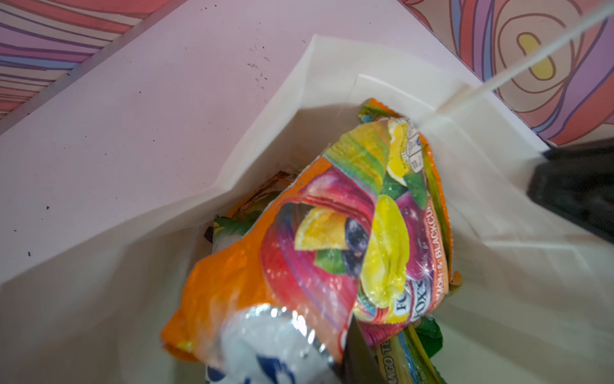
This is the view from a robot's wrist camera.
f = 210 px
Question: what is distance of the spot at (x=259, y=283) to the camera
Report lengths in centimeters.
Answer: 6.3 centimeters

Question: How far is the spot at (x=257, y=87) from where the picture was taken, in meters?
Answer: 0.356 meters

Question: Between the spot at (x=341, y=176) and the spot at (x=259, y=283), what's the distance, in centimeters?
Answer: 4.5 centimeters

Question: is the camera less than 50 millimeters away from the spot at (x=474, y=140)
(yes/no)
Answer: no

